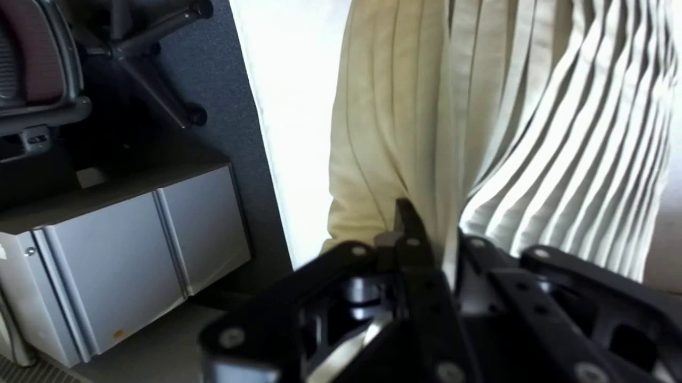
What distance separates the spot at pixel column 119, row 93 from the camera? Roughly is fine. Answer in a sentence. In camera coordinates, the spot at pixel column 119, row 93 has a depth of 1452 mm.
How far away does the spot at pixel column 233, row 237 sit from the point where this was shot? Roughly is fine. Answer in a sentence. The estimated depth of the spot at pixel column 233, row 237 from the camera is 1350 mm.
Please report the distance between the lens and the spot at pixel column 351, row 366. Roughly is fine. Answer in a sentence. The estimated depth of the spot at pixel column 351, row 366 from the camera is 81 mm.
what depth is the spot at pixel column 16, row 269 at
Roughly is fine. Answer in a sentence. The image puts the spot at pixel column 16, row 269 at a depth of 960 mm.
